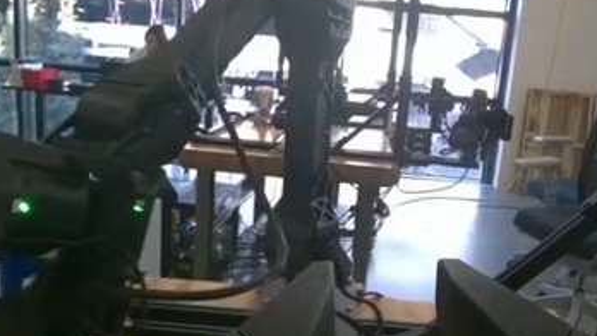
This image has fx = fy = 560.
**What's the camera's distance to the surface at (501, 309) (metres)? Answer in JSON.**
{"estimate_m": 0.08}

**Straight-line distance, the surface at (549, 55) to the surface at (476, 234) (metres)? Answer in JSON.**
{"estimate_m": 1.77}

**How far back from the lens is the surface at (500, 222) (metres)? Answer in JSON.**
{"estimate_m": 3.93}

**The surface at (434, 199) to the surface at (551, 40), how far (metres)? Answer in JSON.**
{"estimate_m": 1.60}

